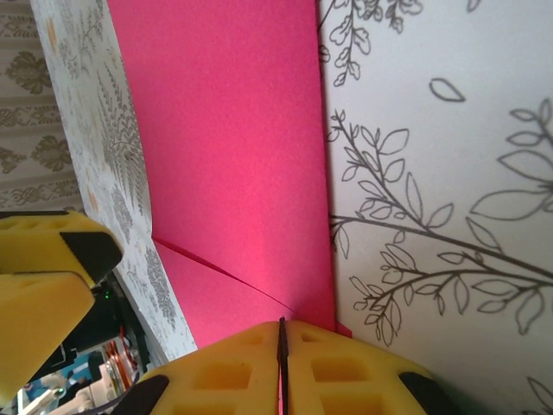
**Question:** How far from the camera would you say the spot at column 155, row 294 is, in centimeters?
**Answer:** 26.4 cm

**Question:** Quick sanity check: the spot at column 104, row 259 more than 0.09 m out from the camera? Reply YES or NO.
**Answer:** YES

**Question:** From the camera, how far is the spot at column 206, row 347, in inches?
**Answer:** 2.9 in

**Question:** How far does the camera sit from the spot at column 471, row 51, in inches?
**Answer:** 1.7 in

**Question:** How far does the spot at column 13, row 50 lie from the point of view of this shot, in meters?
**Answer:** 0.557 m

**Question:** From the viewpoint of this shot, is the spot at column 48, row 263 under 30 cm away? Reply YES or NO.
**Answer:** YES

